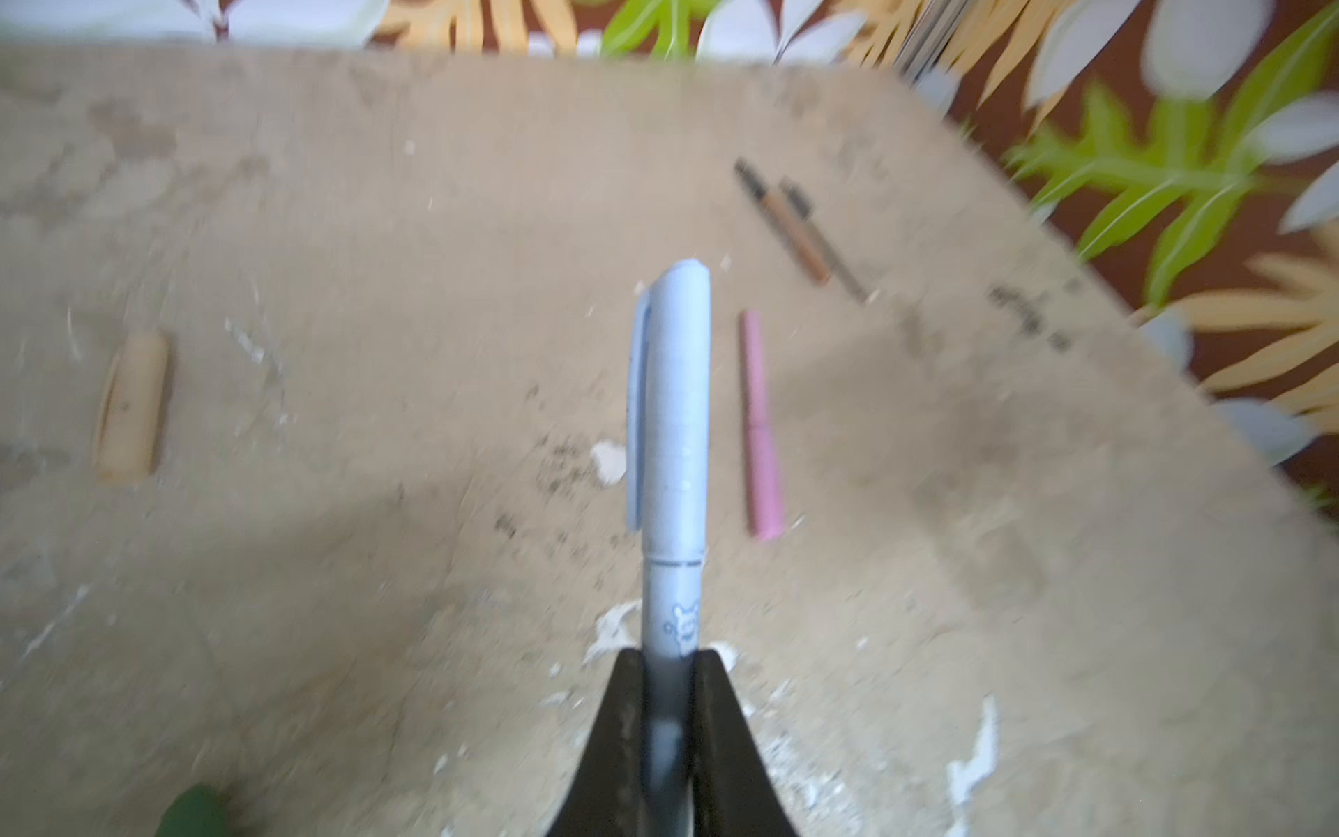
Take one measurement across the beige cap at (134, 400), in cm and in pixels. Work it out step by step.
True size ≈ 6.2 cm
Endpoints: (120, 483), (146, 331)
Apparent size = sqrt((146 - 120)^2 + (483 - 331)^2) = 154 px
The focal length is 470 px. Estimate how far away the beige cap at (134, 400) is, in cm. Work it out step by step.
Depth = focal length * true size / apparent size = 470 * 6.2 / 154 = 18.9 cm
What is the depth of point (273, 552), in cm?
17.8
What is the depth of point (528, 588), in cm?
19.7
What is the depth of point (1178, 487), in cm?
35.7
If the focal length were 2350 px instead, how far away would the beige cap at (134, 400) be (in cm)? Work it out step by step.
Depth = focal length * true size / apparent size = 2350 * 6.2 / 154 = 94.6 cm
